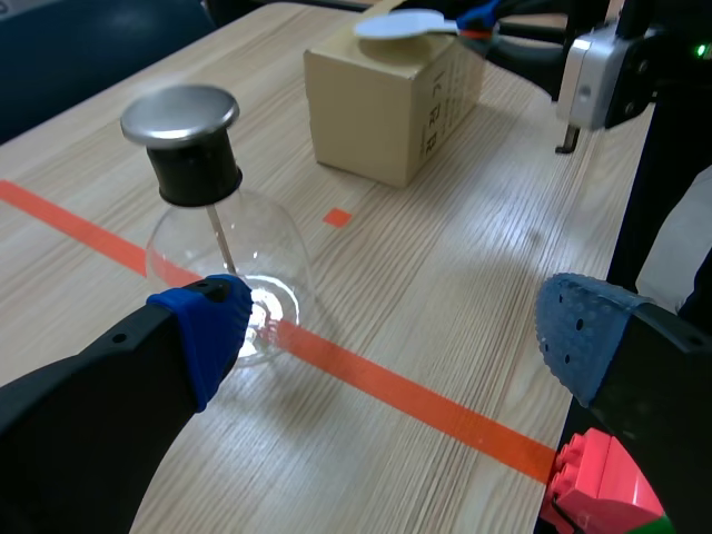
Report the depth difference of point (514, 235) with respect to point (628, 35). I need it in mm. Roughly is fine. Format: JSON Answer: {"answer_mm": 139}
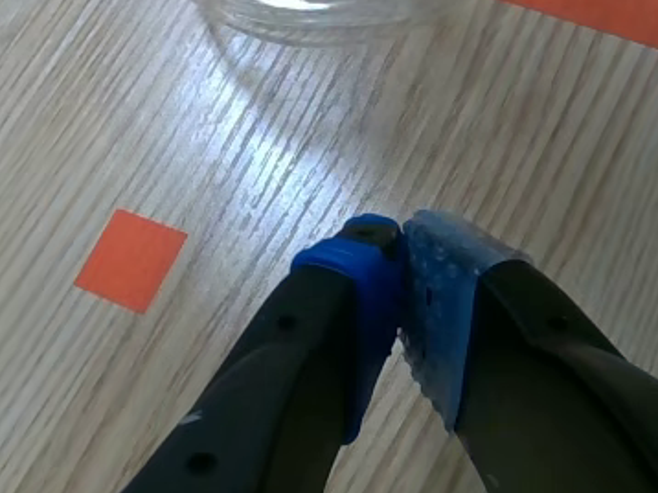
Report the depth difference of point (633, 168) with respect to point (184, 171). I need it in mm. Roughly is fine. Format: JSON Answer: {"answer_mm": -24}
